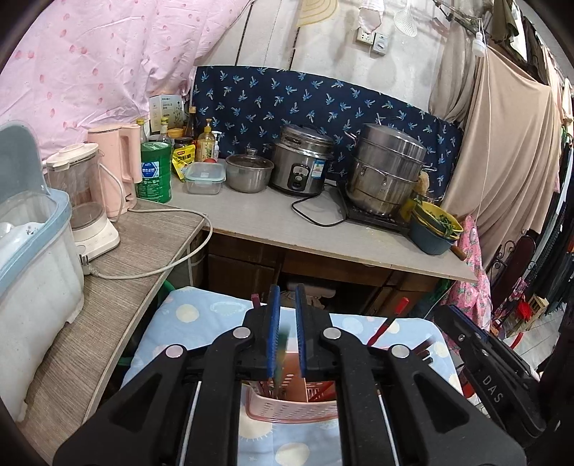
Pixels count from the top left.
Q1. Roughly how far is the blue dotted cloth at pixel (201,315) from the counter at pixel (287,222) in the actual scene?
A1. About 0.399 m

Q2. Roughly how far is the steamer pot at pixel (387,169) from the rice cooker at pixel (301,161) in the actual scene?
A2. About 0.315 m

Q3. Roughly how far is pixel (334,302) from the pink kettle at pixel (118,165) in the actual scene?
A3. About 1.194 m

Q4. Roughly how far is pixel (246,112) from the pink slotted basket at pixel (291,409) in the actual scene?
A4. About 1.125 m

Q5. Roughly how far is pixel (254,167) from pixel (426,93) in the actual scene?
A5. About 1.077 m

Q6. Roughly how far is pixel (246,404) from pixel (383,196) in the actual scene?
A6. About 0.751 m

